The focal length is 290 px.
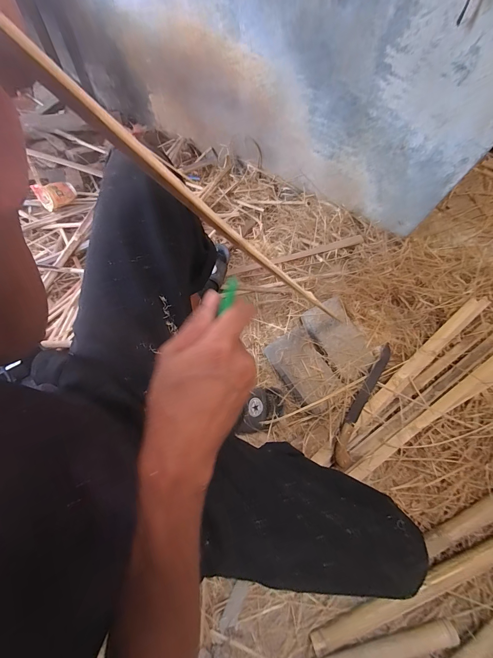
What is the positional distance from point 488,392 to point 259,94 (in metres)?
0.961

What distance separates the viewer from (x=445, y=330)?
30.78 inches

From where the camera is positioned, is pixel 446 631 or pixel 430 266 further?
pixel 430 266

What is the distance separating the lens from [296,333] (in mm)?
771

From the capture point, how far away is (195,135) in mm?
962

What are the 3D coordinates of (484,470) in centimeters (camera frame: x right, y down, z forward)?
(58.0, 34.5, 71.7)

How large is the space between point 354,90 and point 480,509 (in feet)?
3.191

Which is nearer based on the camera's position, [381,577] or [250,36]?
[381,577]

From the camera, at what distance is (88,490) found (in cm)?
30.2

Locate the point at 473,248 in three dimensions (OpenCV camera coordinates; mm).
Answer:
(739, -263, 958)

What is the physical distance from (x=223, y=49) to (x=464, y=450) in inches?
44.17

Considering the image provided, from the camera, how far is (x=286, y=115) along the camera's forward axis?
74.5 cm

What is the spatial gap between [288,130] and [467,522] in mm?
1050

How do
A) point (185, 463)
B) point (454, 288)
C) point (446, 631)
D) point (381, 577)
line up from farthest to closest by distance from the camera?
1. point (454, 288)
2. point (446, 631)
3. point (381, 577)
4. point (185, 463)

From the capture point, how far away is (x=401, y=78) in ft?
1.873

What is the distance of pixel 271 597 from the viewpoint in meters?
0.649

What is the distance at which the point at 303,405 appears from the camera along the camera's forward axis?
689 mm

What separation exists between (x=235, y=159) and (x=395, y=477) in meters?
1.043

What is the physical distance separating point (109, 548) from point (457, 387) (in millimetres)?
827

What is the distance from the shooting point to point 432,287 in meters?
0.817

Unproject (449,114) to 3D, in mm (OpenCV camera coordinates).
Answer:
(398, -420, 578)

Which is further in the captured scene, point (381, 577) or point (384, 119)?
point (384, 119)

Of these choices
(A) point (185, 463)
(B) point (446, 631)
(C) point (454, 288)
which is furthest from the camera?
(C) point (454, 288)
